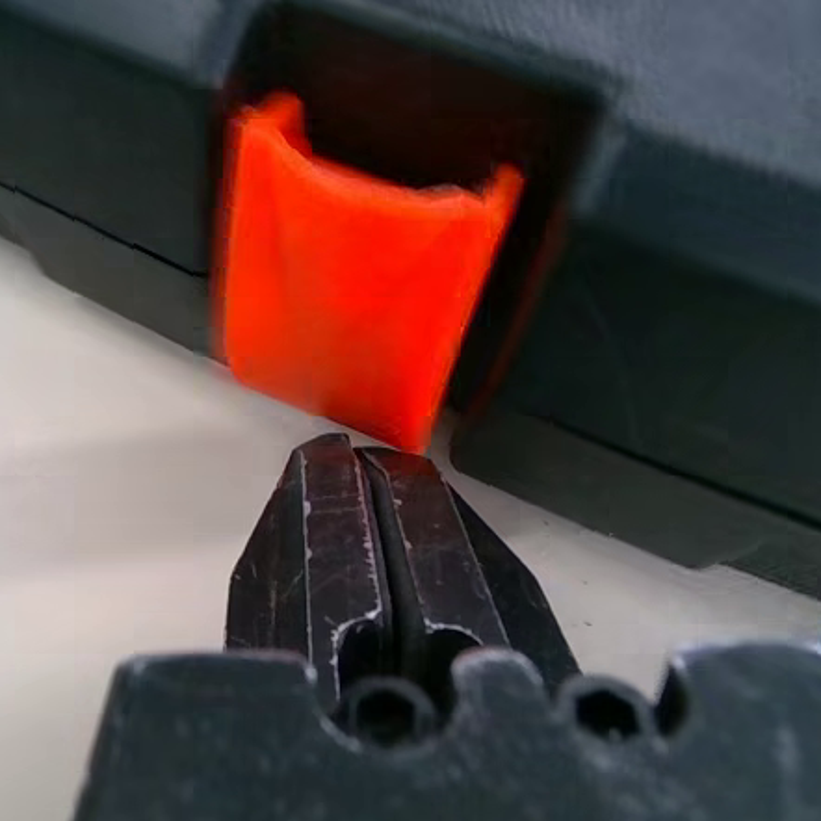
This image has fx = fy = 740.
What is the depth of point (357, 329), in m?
0.079
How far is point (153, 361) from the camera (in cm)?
11.5
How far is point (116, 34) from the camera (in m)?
0.068
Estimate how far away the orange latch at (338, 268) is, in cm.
8.1
